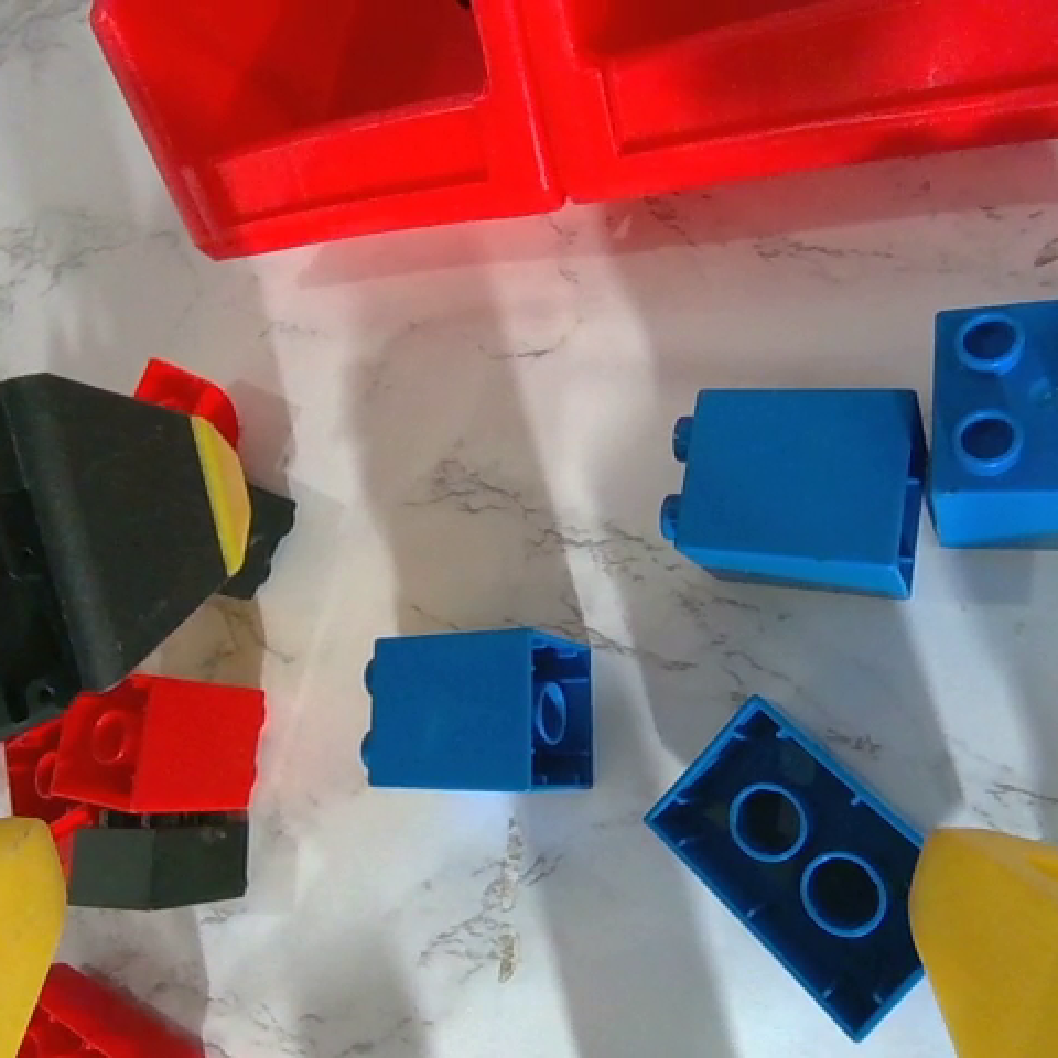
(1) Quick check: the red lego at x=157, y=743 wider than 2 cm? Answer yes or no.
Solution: yes
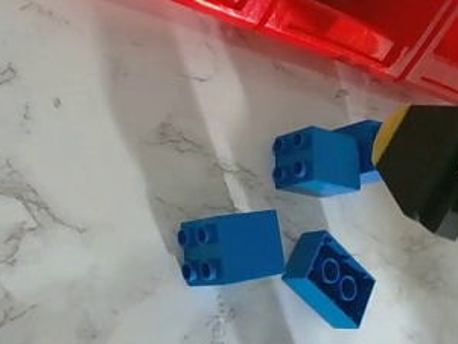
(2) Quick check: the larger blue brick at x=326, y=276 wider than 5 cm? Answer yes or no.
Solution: no
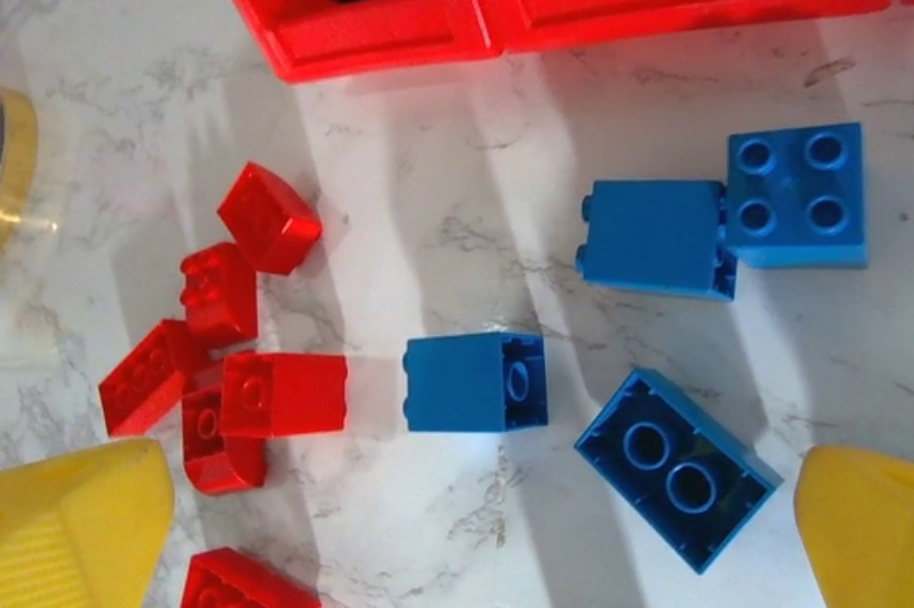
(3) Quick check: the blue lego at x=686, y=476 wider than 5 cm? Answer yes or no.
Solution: no
